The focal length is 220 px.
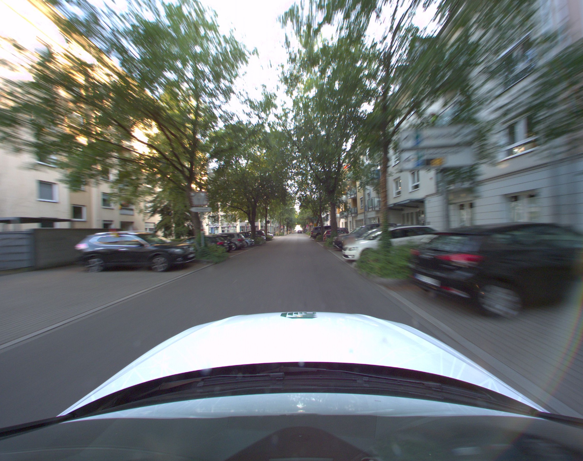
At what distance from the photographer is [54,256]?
9942 millimetres

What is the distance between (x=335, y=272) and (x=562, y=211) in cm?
781

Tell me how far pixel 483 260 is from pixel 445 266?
540 millimetres

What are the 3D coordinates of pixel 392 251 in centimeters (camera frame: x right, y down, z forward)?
(288, 65, 648)

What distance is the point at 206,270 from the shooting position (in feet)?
30.2

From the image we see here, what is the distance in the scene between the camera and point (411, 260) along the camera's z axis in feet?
17.3

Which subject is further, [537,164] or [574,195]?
[537,164]

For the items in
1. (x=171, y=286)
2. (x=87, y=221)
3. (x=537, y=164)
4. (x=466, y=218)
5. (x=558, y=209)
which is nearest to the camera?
(x=171, y=286)

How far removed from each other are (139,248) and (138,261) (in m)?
0.52

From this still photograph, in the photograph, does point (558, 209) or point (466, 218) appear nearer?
point (558, 209)

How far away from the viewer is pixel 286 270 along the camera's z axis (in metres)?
8.20

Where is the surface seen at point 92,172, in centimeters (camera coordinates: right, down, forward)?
(-932, -255, 999)

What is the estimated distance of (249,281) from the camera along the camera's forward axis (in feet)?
21.8

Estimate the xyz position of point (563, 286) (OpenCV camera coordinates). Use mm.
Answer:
(4401, 926, 3580)

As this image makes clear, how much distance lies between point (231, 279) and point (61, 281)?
5.76 meters

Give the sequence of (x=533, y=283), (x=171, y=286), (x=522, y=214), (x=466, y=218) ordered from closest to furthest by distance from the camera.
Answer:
(x=533, y=283) → (x=171, y=286) → (x=522, y=214) → (x=466, y=218)

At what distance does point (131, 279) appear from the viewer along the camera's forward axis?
772 centimetres

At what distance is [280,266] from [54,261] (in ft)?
34.1

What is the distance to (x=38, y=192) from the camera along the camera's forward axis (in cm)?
1643

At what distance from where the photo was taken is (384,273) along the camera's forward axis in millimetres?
6083

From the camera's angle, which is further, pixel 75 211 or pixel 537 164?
pixel 75 211

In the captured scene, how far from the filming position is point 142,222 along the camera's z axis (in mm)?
27313

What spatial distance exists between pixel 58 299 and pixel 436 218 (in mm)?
17417
